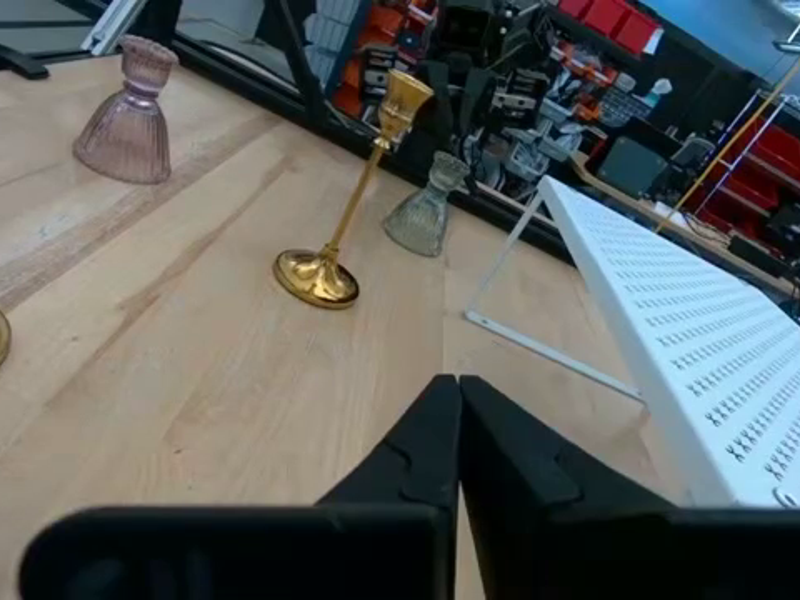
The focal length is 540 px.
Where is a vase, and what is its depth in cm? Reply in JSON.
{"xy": [122, 142], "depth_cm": 40.0}
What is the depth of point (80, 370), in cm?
25.7
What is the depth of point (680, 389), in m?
0.20
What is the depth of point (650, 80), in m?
4.04
